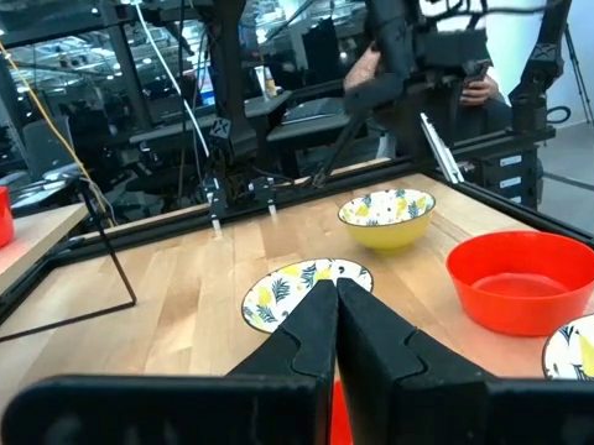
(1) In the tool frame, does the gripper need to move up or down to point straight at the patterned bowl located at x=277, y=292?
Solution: down
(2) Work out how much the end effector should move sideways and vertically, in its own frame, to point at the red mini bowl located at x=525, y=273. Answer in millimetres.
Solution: 213 millimeters to the right; 123 millimeters down
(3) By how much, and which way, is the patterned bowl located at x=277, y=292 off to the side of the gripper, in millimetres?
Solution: 32 millimeters to the left
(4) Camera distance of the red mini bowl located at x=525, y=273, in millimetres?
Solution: 394 millimeters
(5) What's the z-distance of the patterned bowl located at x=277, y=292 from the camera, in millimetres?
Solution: 402 millimeters
